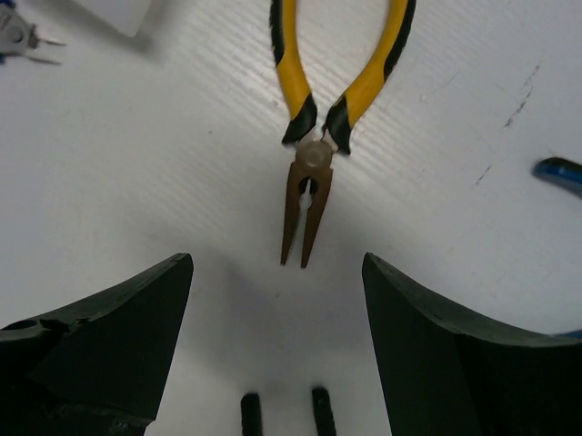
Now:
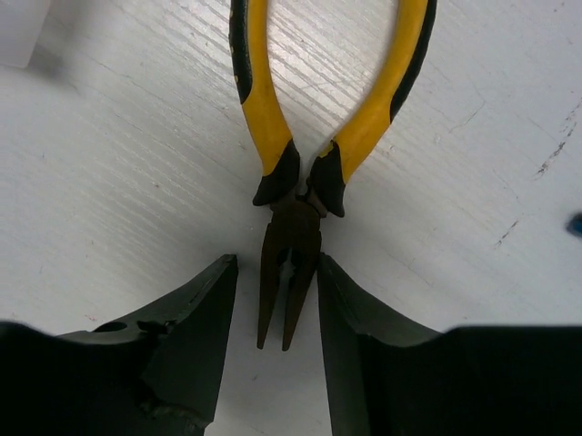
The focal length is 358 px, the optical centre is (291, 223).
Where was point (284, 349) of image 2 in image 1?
[302, 266]
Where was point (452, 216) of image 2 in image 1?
[437, 160]
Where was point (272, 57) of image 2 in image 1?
[299, 37]
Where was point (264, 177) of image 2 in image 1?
[290, 122]
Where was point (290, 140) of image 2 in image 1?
[310, 93]
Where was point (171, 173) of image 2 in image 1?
[221, 121]
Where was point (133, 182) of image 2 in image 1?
[193, 128]
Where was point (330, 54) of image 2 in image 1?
[341, 35]
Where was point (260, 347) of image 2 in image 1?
[283, 264]
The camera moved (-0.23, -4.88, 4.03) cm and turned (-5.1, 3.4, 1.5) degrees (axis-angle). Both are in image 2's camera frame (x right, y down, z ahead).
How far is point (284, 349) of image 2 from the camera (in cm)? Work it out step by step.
In image 1: (302, 266)
Lens distortion: small
With the camera's turn undone = (302, 266) rotated by (5.1, -3.4, -1.5) degrees = (281, 234)
Shift in y = 234 − 349 = -115 px
Pixels from centre = 234 − 223 = 11 px
Depth = (focal length × move down − pixels from centre × move ahead) / shift = (358 × (-4.88) − 11 × 4.03) / (-115) = (-1747.04 − 44.33) / (-115) = -1791.37 / (-115) = 15.6 cm
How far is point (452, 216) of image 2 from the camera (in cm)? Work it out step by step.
In image 1: (437, 160)
Lens distortion: small
With the camera's turn undone = (437, 160) rotated by (5.1, -3.4, -1.5) degrees = (413, 125)
Shift in y = 125 − 216 = -91 px
Pixels from centre = 125 − 223 = -98 px
Depth = (focal length × move down − pixels from centre × move ahead) / shift = (358 × (-4.88) − (-98) × 4.03) / (-91) = (-1747.04 − (-394.94)) / (-91) = -1352.1 / (-91) = 14.9 cm
